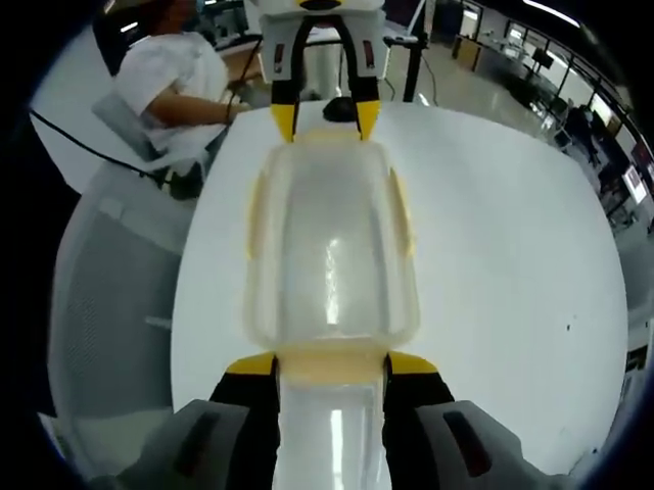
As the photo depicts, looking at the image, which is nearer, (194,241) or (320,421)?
(320,421)

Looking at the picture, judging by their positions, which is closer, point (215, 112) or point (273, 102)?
point (273, 102)

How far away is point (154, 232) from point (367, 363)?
304 mm

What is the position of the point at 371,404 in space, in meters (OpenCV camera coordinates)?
(0.041, 0.152, 0.172)

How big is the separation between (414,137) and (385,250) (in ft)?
0.855

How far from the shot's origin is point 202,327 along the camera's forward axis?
8.25 inches

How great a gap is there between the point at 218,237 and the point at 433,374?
271 millimetres

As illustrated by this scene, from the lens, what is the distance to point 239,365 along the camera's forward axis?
0.086 meters

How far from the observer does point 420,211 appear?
10.08 inches

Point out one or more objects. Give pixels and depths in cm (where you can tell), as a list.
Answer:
- table (511, 264): 22.0 cm
- side latches (405, 221)

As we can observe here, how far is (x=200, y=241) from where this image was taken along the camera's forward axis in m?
0.254

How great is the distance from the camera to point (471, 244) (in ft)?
0.772

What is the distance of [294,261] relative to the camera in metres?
0.182

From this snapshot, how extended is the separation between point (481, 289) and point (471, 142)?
29.9 cm

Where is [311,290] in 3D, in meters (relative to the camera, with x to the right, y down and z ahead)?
(-0.016, 0.032, 0.172)

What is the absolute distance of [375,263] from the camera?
177 mm

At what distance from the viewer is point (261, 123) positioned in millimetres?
355

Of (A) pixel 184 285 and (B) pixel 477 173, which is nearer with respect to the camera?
(A) pixel 184 285
